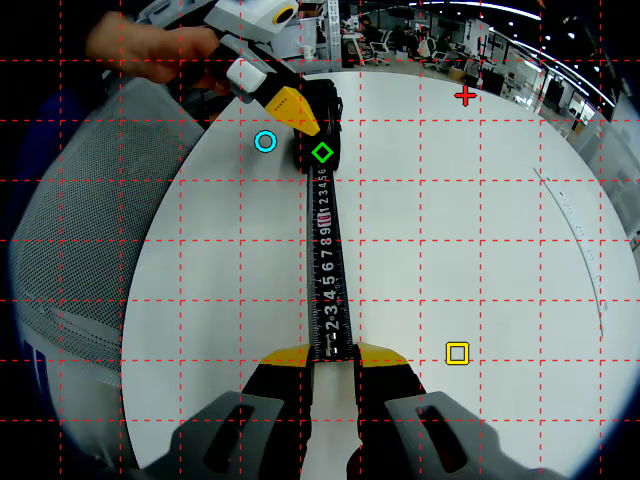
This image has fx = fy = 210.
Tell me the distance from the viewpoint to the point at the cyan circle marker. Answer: 25.8 cm
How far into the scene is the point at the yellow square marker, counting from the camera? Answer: 11.6 cm
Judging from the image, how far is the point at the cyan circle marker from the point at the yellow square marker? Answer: 31.6 cm
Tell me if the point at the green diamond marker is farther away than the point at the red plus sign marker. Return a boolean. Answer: false
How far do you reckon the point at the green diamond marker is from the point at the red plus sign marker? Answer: 51.5 cm
